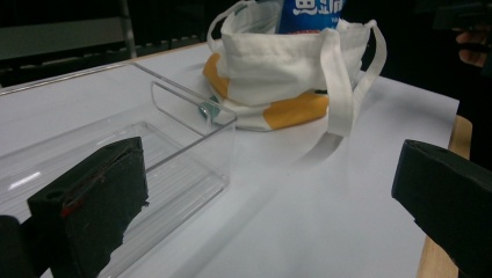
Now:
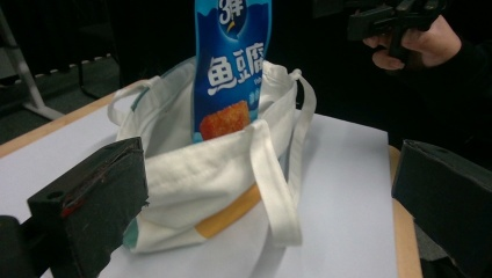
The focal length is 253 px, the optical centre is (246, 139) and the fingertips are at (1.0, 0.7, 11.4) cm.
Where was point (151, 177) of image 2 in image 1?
[244, 49]
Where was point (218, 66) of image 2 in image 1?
out of view
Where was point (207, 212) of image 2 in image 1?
[278, 96]
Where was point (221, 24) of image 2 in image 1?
out of view
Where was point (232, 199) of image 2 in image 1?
[299, 92]
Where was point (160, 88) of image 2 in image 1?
[255, 10]
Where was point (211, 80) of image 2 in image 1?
[297, 3]
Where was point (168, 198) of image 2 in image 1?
[253, 69]
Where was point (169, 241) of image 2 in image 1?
[242, 119]
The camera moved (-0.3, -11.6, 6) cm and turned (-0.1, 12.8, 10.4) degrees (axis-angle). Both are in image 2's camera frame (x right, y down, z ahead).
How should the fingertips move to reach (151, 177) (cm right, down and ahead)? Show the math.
Same point in image 1: (244, 49)
Lens distortion: small
Without the rotation = (244, 49) rotated by (0.1, -12.8, -10.4) degrees = (170, 53)
Shift in y = 53 − 177 = -124 px
Pixels from centre = 53 − 139 = -86 px
Depth = (focal length × move down − pixels from centre × move ahead) ÷ shift = (253 × (-11.6) − (-86) × 6) ÷ (-124) = (-2934.8 − (-516)) ÷ (-124) = -2418.8 ÷ (-124) = 19.5 cm
Right of the camera = (x − centre x) × depth ÷ focal length = (151 − 246) × 19.5 ÷ 253 = -7.3 cm
Down from the camera = (y − centre y) × depth ÷ focal length = (177 − 139) × 19.5 ÷ 253 = 2.9 cm
From the fingertips = (right, down, depth) − fingertips = (-7.3, 2.9, 19.5) − (1.0, 0.7, 11.4) = (-8.3, 2.2, 8.1) cm
Between the fingers? no
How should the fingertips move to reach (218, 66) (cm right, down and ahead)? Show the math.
Same point in image 1: out of view, so can't triangulate
Depth by eye ≈ 26.7 cm
Right of the camera = (x − centre x) × depth ÷ focal length = (218 − 246) × 26.7 ÷ 253 = -3.0 cm
Down from the camera = (y − centre y) × depth ÷ focal length = (66 − 139) × 26.7 ÷ 253 = -7.7 cm
From the fingertips = (right, down, depth) − fingertips = (-3.0, -7.7, 26.7) − (1.0, 0.7, 11.4) = (-4.0, -8.4, 15.3) cm
Between the fingers? no
